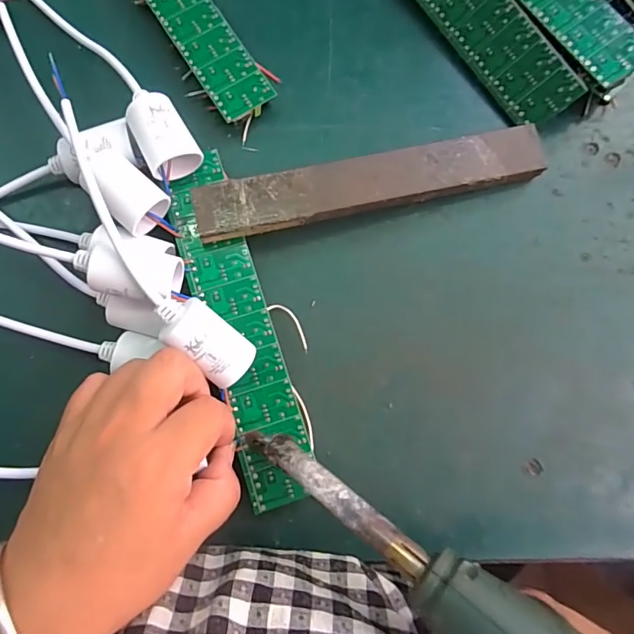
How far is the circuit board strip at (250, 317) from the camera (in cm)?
26.6
